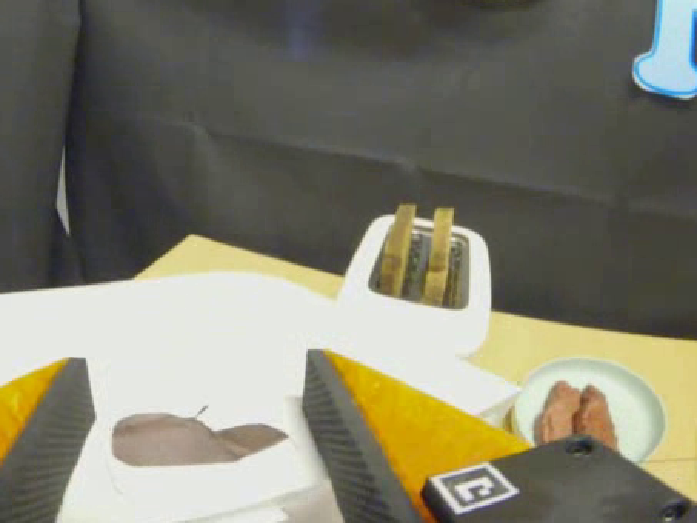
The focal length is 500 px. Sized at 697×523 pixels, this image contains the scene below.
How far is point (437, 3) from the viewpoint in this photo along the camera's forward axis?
1.979 ft

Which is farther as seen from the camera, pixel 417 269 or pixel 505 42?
pixel 505 42

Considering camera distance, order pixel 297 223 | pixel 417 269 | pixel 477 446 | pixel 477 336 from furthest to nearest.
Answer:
pixel 297 223 > pixel 417 269 > pixel 477 336 > pixel 477 446

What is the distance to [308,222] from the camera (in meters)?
0.811

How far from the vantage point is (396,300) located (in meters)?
0.434

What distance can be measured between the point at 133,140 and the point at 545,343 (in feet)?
2.618

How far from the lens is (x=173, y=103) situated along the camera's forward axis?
0.748 meters

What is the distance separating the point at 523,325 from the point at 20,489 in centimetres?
73.9

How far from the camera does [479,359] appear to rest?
2.092 feet

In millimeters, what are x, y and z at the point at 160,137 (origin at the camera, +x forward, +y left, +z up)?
(783, 325, 243)

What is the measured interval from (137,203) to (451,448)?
2.902 ft

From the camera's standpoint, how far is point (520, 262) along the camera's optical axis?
2.516ft

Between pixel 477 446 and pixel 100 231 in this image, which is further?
pixel 100 231

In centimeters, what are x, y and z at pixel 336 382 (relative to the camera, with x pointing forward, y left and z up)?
(14.2, 0.2, -4.0)

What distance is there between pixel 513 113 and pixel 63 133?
800 mm

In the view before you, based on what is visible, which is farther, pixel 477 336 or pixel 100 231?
pixel 100 231

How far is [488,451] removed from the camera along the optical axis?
0.105 m

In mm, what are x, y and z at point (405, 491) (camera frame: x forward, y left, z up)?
(93, -16, -54)

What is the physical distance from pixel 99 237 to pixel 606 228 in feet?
3.137

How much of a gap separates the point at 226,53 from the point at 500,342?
650 millimetres

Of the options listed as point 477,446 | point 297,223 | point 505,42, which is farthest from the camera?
point 297,223

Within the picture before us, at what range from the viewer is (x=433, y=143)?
707 millimetres

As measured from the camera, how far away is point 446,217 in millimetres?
502
